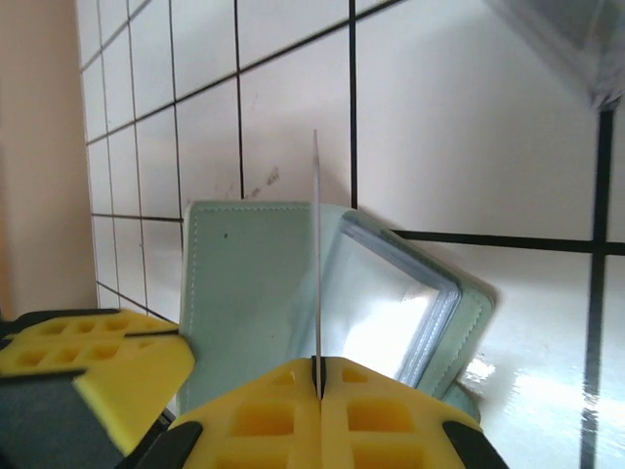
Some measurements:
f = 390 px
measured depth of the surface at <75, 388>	12 cm
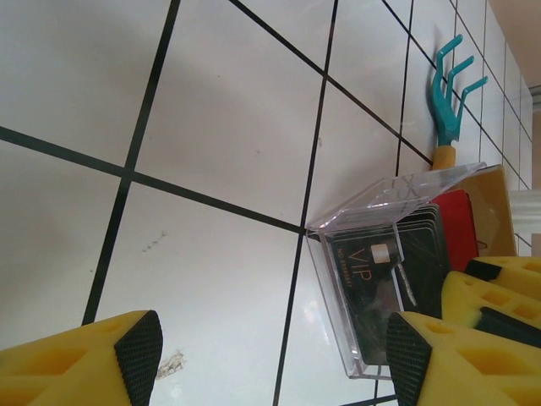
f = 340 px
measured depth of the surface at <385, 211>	19 cm
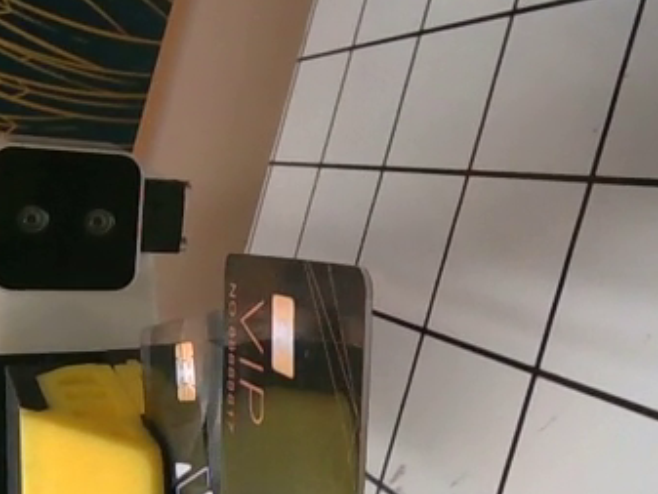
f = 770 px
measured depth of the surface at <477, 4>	51 cm
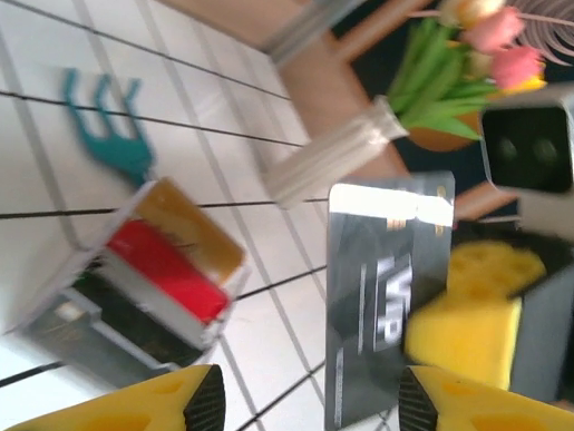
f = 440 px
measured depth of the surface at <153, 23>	55 cm
